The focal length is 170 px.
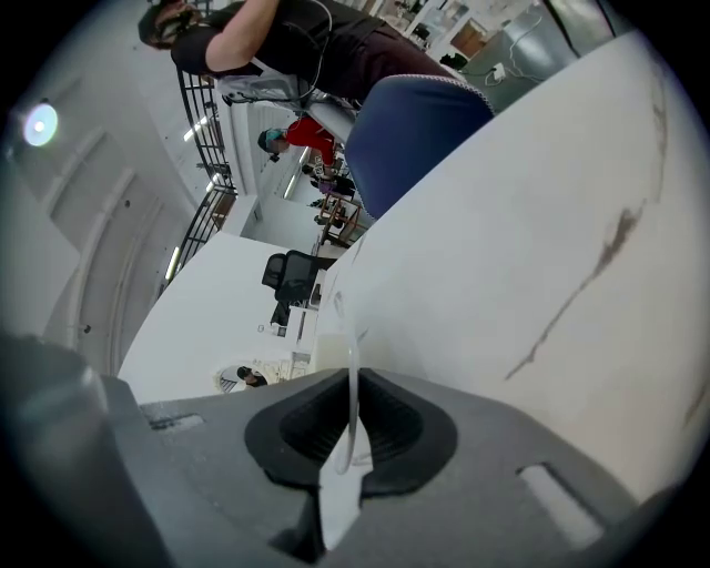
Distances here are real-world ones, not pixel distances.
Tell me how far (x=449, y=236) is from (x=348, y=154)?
1.508 ft

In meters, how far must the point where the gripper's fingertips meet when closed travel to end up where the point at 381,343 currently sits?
0.044

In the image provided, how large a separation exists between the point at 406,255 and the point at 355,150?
0.420 metres

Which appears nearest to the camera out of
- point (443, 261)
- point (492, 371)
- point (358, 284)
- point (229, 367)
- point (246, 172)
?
point (492, 371)

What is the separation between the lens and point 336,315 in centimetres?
29.8

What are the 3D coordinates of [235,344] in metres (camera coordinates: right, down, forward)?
(-1.281, 0.649, 1.508)

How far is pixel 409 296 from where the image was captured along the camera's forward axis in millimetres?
119

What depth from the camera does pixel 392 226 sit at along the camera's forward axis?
0.565ft

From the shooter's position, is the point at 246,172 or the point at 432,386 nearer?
the point at 432,386

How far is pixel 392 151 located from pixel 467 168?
34.7 centimetres

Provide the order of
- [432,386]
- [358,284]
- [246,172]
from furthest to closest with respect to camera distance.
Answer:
[246,172]
[358,284]
[432,386]

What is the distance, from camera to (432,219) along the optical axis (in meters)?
0.112

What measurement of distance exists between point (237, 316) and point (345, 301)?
6.072 ft

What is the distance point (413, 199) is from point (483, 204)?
8.0cm

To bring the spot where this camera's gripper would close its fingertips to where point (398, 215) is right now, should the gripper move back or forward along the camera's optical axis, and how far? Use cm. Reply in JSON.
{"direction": "forward", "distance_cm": 5.7}

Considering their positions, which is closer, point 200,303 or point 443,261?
point 443,261

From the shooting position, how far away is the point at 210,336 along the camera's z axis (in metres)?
1.429

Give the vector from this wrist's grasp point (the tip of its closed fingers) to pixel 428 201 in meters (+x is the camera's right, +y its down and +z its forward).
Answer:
(0.065, -0.119, 0.013)

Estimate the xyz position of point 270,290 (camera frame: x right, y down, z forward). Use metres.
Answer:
(-0.957, 0.072, 1.753)

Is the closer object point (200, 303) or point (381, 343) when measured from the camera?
point (381, 343)

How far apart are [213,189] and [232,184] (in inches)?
20.43

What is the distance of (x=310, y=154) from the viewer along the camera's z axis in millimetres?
4413

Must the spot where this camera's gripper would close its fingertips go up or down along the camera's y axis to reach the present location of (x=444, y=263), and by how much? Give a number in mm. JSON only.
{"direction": "up", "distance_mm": 65}

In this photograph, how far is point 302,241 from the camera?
4.178 metres

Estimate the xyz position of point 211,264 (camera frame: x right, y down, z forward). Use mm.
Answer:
(-1688, -224, 1597)

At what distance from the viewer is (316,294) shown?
41.84 inches

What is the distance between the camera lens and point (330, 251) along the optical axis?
1640mm
